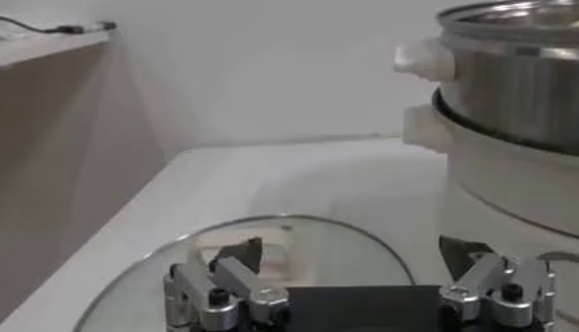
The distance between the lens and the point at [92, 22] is 724mm.
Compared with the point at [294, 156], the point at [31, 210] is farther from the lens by 197mm.
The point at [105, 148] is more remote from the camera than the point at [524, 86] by 559mm.
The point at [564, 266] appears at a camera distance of 274mm.
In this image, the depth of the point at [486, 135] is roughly 284mm.
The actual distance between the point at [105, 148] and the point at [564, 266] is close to 742mm.
